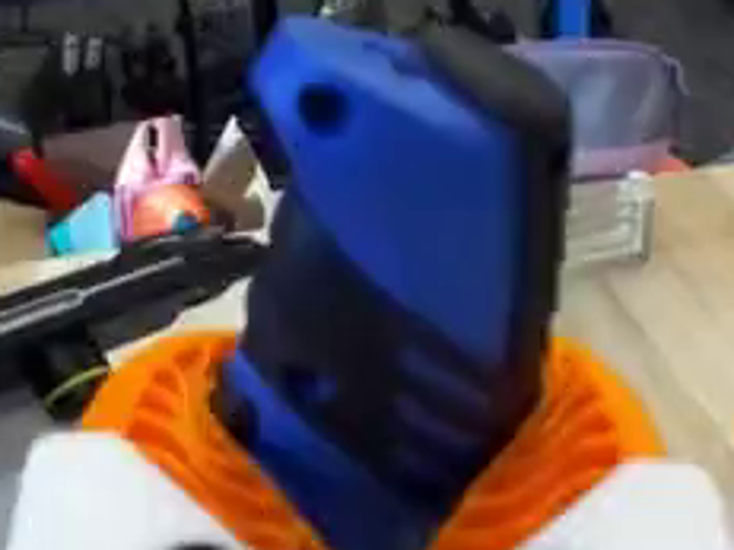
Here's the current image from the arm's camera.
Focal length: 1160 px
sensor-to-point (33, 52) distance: 224 centimeters
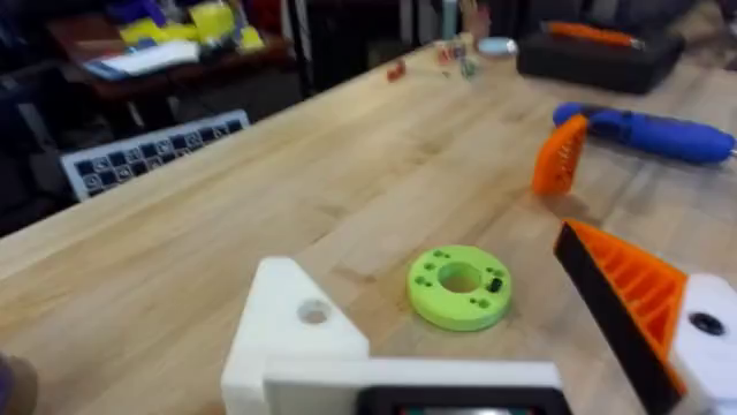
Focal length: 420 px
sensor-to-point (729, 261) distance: 38 centimeters
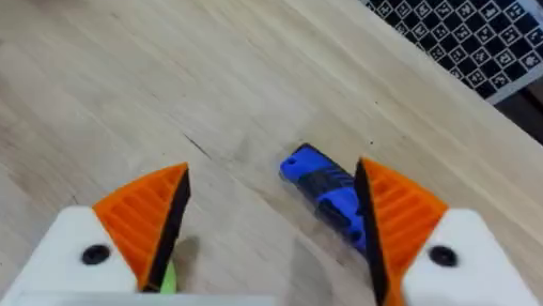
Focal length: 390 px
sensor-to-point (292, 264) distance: 38 centimeters
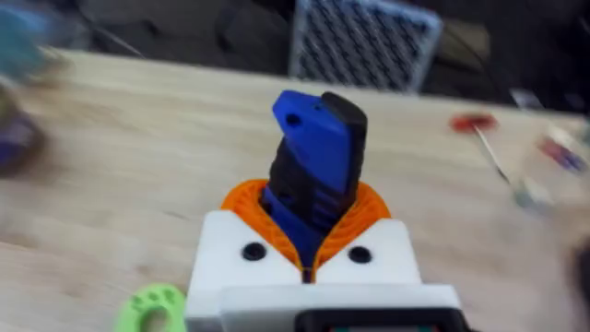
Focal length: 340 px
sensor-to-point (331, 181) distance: 16 centimeters
